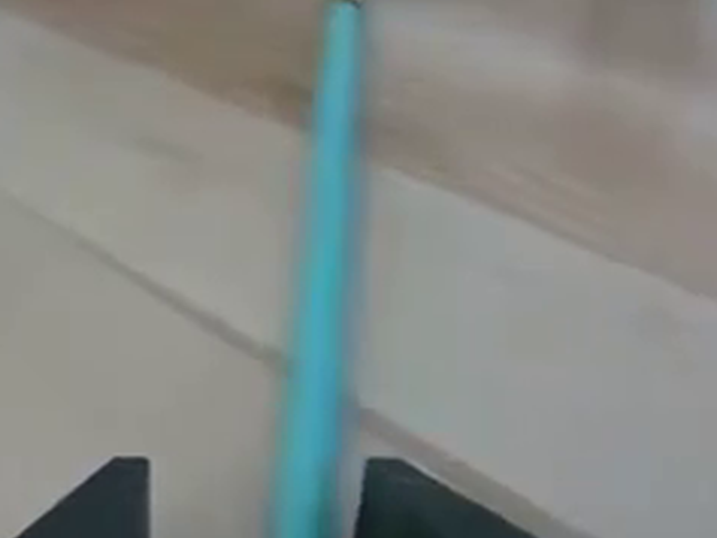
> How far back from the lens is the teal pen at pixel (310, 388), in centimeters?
~12.6 cm
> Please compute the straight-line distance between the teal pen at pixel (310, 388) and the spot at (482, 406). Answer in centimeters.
~2.2 cm
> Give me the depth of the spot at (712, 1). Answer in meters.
~0.189 m
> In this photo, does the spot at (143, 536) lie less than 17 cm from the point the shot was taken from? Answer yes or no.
Yes
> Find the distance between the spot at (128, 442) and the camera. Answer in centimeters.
~10.9 cm
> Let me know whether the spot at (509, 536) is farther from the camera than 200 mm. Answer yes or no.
No
